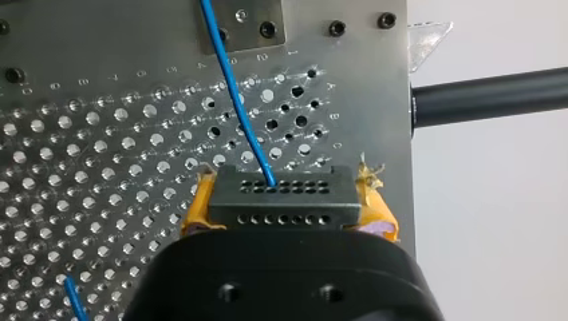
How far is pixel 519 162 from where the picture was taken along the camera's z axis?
1.002ft

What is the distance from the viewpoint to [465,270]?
0.327 meters

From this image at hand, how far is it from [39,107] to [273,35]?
0.168 metres

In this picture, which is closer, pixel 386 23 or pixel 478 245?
pixel 386 23

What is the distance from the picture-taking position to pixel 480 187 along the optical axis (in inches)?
12.25

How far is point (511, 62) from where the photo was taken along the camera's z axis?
28.6 cm

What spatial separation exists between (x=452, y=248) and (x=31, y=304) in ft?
1.123

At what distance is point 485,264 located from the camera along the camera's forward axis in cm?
32.4

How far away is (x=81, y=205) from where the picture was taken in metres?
0.297

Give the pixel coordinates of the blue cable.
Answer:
(233, 94)

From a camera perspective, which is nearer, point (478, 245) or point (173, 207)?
point (173, 207)

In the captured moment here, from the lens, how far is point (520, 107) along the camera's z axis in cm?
29.4

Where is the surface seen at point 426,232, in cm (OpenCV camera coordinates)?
(11.4, 5.3, 31.9)

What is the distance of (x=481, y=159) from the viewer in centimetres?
30.7

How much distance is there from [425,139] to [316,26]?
0.398 ft

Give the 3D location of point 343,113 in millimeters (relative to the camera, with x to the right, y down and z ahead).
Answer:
(41, -35, 269)

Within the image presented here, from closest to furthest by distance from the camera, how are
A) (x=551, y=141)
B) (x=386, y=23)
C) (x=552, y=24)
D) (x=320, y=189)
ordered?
1. (x=320, y=189)
2. (x=386, y=23)
3. (x=552, y=24)
4. (x=551, y=141)

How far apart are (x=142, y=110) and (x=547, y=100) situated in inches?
11.30

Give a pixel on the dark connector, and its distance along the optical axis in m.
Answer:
(281, 201), 0.117 m
